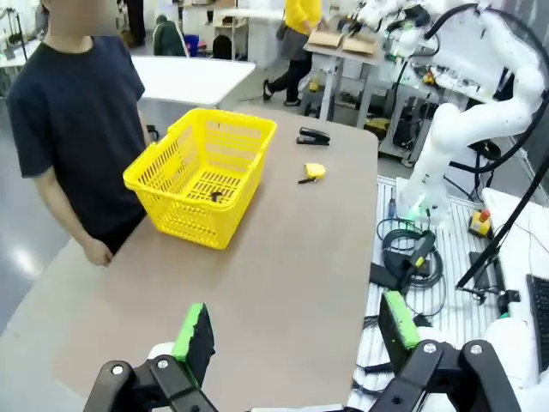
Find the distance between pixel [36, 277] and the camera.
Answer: about 1.58 meters
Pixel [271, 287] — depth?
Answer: about 0.67 meters
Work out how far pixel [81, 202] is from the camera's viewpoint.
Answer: about 0.78 meters
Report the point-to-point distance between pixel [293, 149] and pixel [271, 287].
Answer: about 0.53 meters
